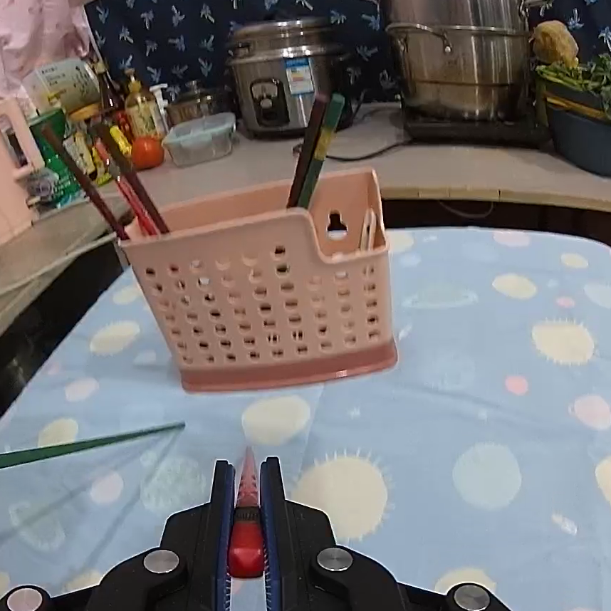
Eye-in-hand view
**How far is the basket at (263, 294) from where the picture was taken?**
12.2 inches.

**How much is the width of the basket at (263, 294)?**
7.0 inches.

